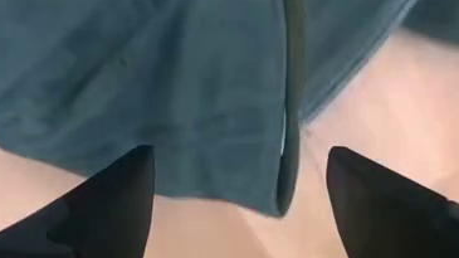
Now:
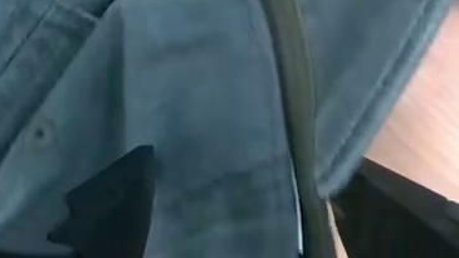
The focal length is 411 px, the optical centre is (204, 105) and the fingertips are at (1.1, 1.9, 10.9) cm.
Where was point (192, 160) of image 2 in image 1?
[217, 98]
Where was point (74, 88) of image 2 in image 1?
[151, 37]
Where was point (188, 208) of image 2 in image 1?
[208, 125]
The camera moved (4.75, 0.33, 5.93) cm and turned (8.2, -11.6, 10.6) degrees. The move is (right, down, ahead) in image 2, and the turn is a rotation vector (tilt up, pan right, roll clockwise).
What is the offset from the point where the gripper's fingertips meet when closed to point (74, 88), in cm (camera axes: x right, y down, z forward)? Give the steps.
Same point in image 1: (151, 37)
Lens distortion: small
Without the rotation = (151, 37) rotated by (-8.2, 11.6, -10.6) degrees = (228, 100)
Parallax in x = 228 − 74 = 154 px
Pixels from centre = 228 − 204 = 24 px
Depth = (focal length × move right − pixels from centre × move ahead) ÷ parallax = (411 × 4.75 − 24 × 5.93) ÷ 154 = (1952.25 − 142.32) ÷ 154 = 1809.93 ÷ 154 = 11.8 cm
Right of the camera = (x − centre x) × depth ÷ focal length = (74 − 204) × 11.8 ÷ 411 = -3.7 cm
Down from the camera = (y − centre y) × depth ÷ focal length = (88 − 105) × 11.8 ÷ 411 = -0.5 cm
From the fingertips = (right, down, depth) − fingertips = (-3.7, -0.5, 11.8) − (1.1, 1.9, 10.9) = (-4.8, -2.4, 0.9) cm
Between the fingers? no
